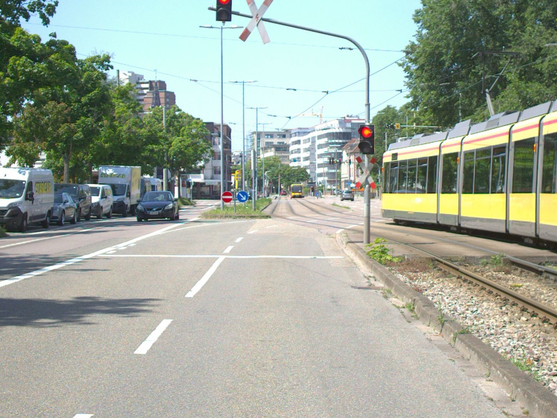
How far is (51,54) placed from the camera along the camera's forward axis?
5499cm

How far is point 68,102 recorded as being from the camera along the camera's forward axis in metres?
63.7

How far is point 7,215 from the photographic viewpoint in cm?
4728

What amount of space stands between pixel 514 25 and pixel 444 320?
6316cm

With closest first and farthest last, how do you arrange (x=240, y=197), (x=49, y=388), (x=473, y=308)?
(x=49, y=388) < (x=473, y=308) < (x=240, y=197)

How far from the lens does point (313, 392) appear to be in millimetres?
9338

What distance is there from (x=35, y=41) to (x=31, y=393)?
42.0 metres

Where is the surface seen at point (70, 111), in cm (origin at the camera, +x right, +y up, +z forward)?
(-1076, 504, 6376)

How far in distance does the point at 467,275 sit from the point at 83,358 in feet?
37.8

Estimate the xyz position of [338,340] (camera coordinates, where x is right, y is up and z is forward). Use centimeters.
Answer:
(62, -135, 1273)

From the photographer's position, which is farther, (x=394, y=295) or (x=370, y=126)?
(x=370, y=126)

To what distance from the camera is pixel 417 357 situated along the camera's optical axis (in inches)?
455

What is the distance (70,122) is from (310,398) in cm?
5637

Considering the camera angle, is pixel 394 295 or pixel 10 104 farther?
pixel 10 104

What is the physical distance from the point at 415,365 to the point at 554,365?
1.23m

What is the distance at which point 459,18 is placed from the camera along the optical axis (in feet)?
234

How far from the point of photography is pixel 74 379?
32.5 feet

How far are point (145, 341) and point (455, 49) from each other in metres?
63.0

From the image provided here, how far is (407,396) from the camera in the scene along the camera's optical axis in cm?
926

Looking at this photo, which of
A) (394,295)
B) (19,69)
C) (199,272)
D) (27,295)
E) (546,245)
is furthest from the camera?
(19,69)

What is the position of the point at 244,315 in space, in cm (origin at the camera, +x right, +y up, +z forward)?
(-42, -130, 1507)

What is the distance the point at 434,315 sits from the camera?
581 inches

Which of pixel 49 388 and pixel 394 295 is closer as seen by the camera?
pixel 49 388
